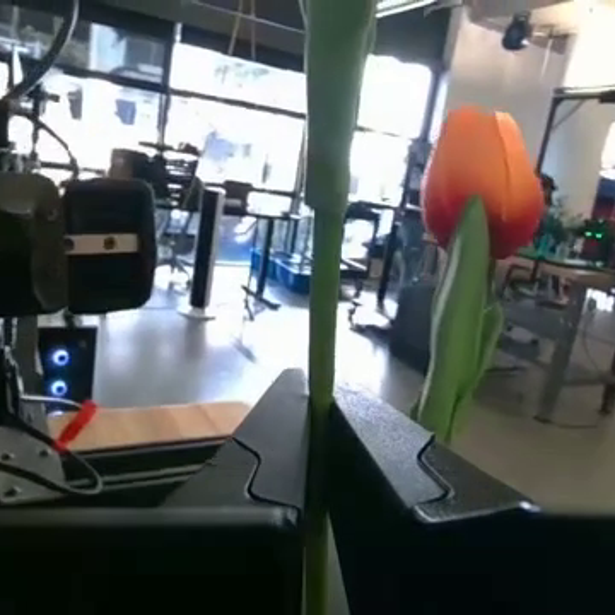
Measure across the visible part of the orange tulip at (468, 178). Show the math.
Actual size ≈ 3.0 cm
Edge pixels: (427, 169), (542, 195)
Size in the image = √((542 − 427)² + (195 − 169)²) = 118 px
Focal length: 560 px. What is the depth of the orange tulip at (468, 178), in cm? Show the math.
Distance = focal length × actual size / size in the image = 560 × 3.0 / 118 = 14.2 cm
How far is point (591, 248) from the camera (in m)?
2.981
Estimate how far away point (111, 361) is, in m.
2.796
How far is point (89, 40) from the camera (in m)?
4.094
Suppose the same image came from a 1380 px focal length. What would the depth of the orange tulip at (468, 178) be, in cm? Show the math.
Distance = focal length × actual size / size in the image = 1380 × 3.0 / 118 = 35.1 cm
